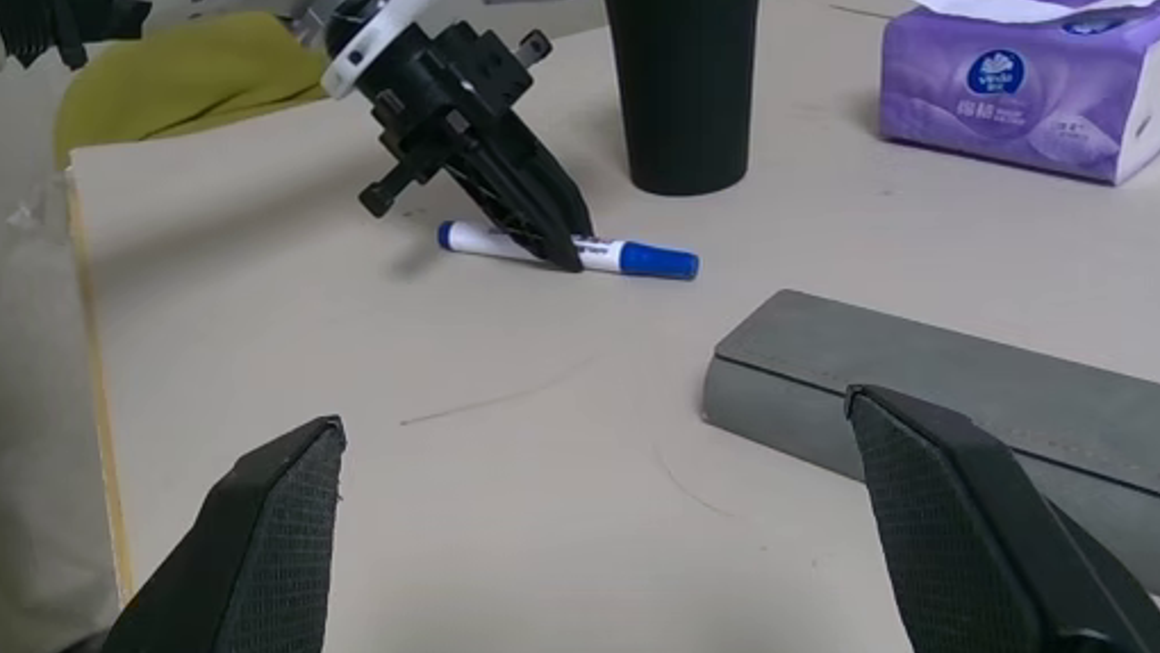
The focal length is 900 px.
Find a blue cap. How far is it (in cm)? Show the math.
Position in the image: (638, 258)
Edge pixels: (619, 257), (698, 264)
Span in pixels = sqrt((698 - 619)^2 + (264 - 257)^2) = 79 px
Real span: about 3.5 cm
Depth = focal length * real span / span in pixels = 900 * 3.5 / 79 = 39.9 cm
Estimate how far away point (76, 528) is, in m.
1.266
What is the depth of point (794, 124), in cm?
51.5
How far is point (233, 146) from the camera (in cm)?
61.5
